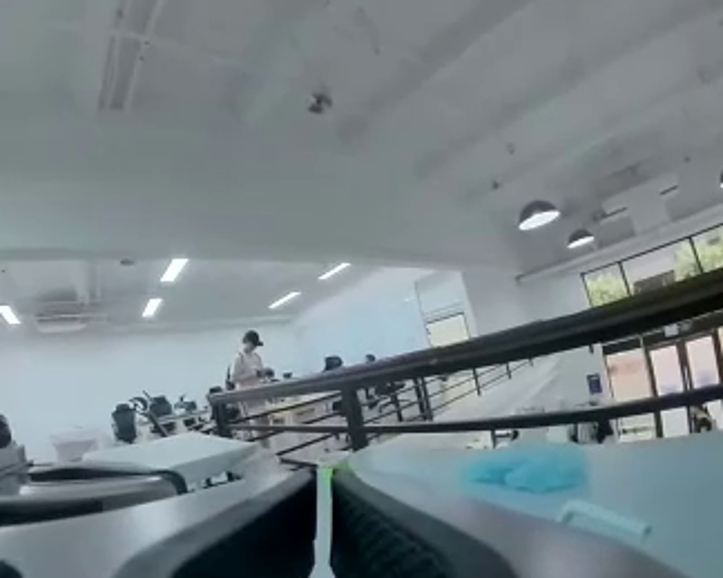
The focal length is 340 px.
Query: Which lies at the greater depth: the surface at (478, 407) or the surface at (476, 108)?
Result: the surface at (478, 407)
Query: Find the depth of the surface at (576, 92). (Unit: metres)
Result: about 3.84 meters
Query: How distant is the surface at (592, 92) from the surface at (558, 291), in metres?
Result: about 3.78 meters
Query: distance the surface at (478, 407) and the surface at (487, 123)
(Unit: metres)
Result: about 4.06 meters
